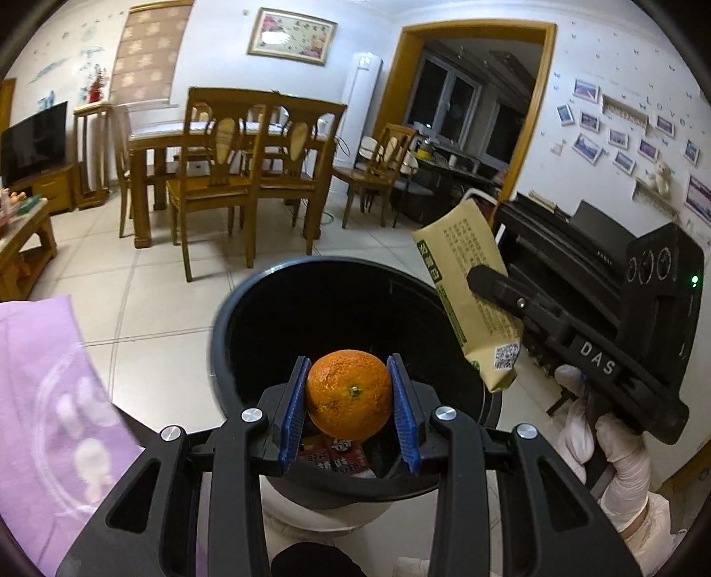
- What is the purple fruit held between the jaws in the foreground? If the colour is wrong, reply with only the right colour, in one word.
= Orange
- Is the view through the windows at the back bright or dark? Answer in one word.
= Dark
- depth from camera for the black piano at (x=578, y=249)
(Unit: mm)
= 995
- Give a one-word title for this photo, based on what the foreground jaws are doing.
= Gripping
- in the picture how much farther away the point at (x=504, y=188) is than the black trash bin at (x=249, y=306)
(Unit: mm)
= 1477
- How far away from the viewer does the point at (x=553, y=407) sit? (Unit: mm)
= 1070
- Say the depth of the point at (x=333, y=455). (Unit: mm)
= 368
